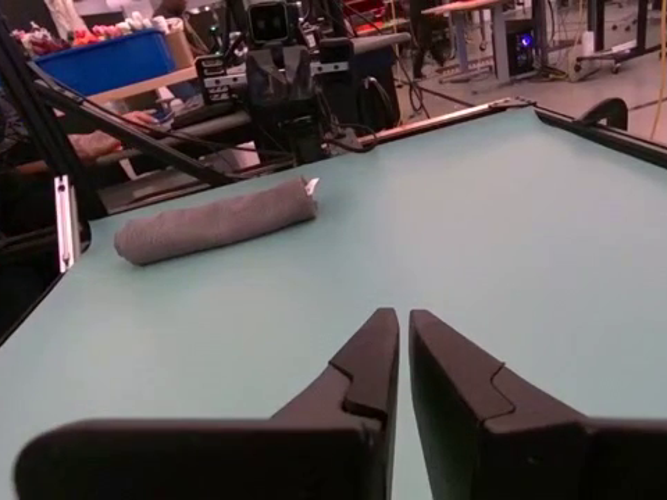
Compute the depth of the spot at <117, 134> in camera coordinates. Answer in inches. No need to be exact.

Around 33 inches.

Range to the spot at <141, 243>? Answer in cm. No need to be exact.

Around 62 centimeters.

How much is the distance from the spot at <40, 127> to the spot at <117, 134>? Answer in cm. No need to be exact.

Around 14 centimeters.

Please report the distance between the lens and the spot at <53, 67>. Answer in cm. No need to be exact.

Around 141 centimeters.

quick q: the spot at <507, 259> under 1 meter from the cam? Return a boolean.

True

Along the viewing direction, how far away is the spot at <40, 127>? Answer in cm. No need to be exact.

Around 71 centimeters.

